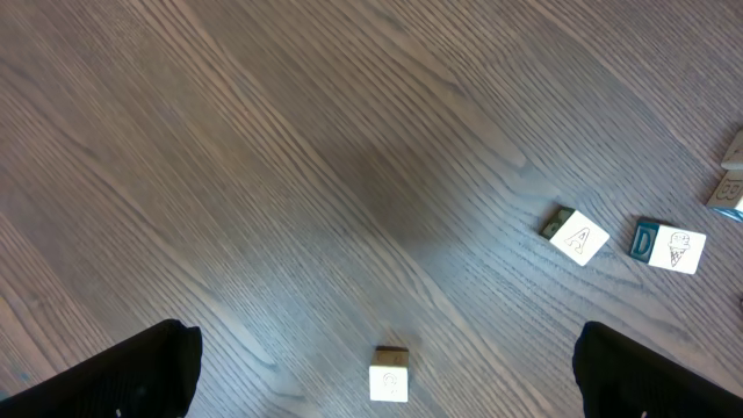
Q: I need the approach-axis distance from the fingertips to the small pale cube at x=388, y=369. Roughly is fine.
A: 0.14 m in the pointing direction.
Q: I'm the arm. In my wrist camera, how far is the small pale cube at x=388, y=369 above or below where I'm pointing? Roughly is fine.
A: Nudge it 0.18 m down.
